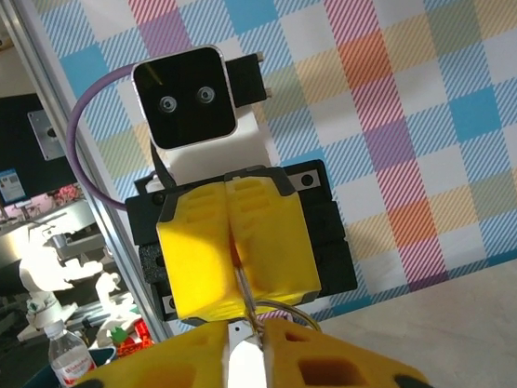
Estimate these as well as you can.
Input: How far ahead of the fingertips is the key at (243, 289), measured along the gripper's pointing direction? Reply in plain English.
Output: The remaining forward travel before the fingers are even with the key at (243, 289) is 11 millimetres.
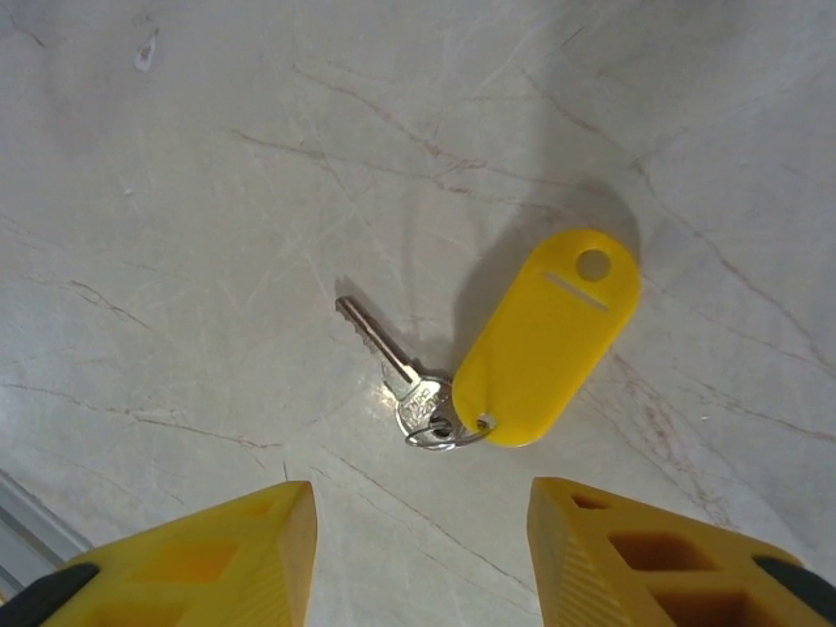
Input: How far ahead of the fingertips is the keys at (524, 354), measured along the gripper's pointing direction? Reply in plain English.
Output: The remaining forward travel before the fingers are even with the keys at (524, 354) is 20 millimetres.
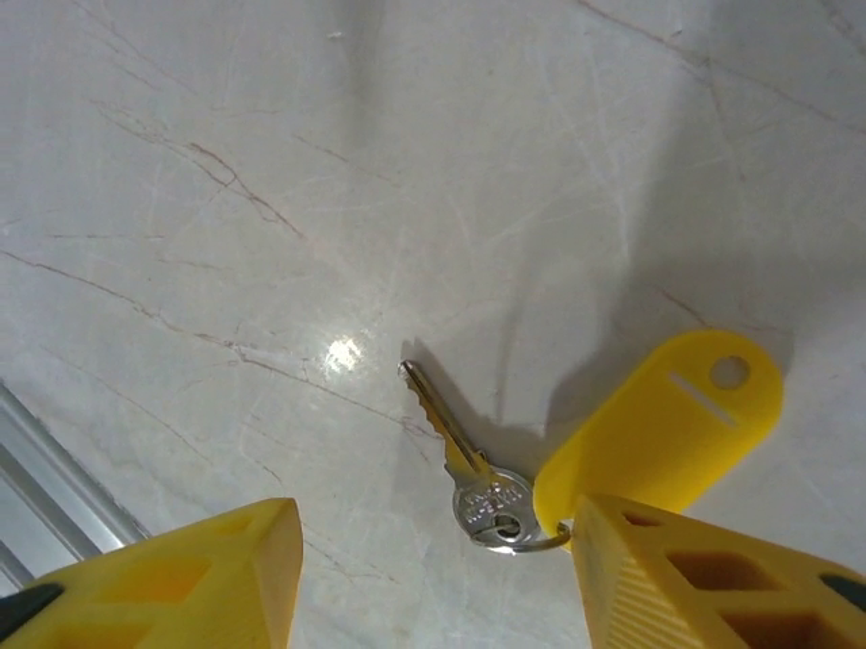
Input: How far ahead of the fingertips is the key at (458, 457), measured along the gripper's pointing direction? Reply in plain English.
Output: The remaining forward travel before the fingers are even with the key at (458, 457) is 15 millimetres.
